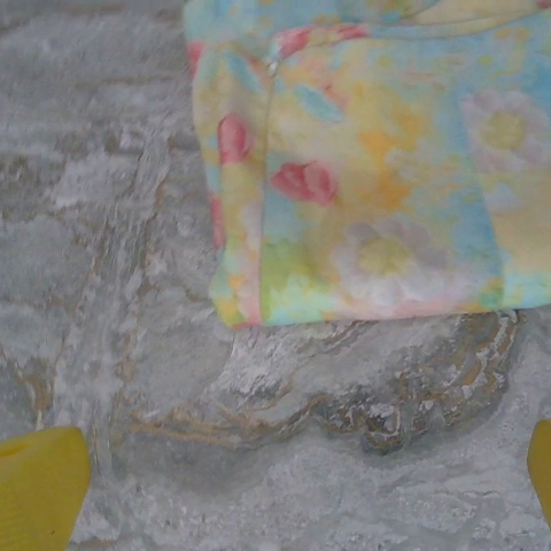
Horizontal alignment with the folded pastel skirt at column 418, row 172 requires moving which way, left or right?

Right.

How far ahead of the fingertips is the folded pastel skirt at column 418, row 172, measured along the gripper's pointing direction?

6.0 inches.

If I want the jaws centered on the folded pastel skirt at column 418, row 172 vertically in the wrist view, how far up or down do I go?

0.9 inches up.

